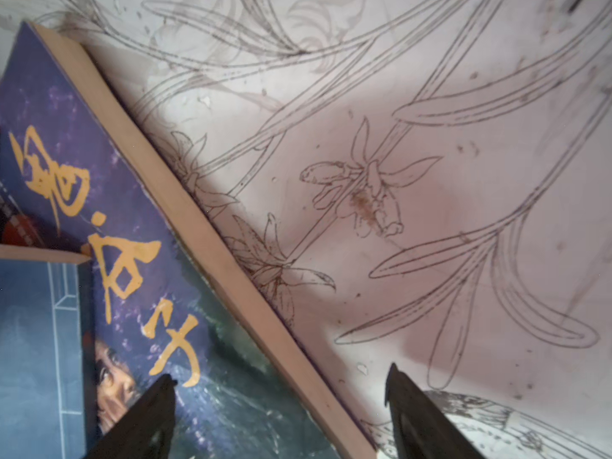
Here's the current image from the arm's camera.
the spot at (199, 217) camera depth ... 0.115 metres
the spot at (144, 408) camera depth ... 0.074 metres
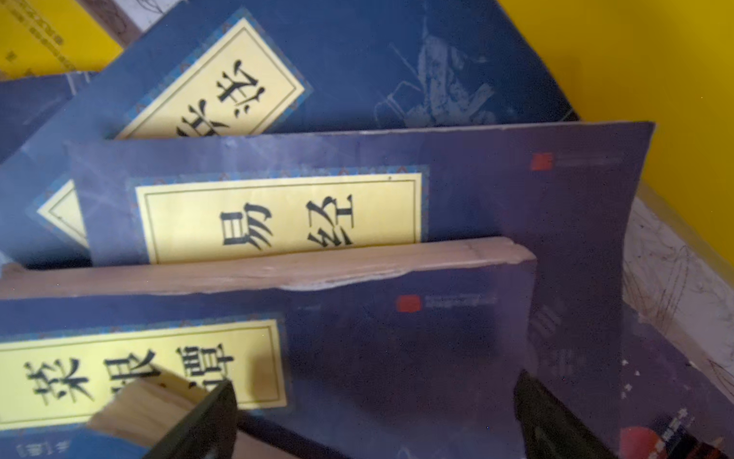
the spot at (715, 209) camera depth ... 0.163 metres
the spot at (11, 37) camera depth ... 0.125 metres
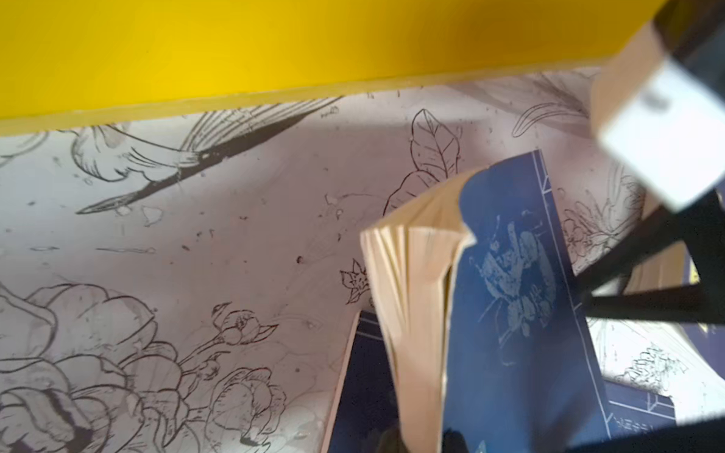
the spot at (719, 363) camera depth ... 0.206 metres
the spot at (574, 193) camera depth ... 0.226 metres
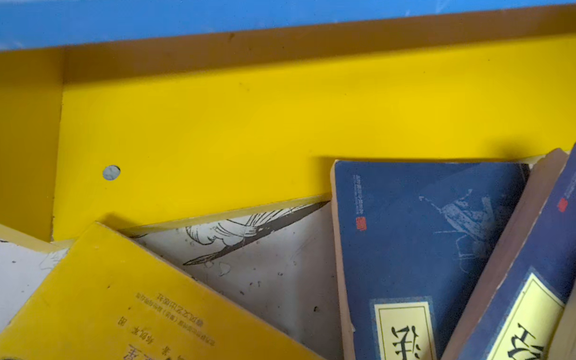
the spot at (6, 137) camera depth ... 0.185 metres
the spot at (542, 243) camera depth ... 0.148 metres
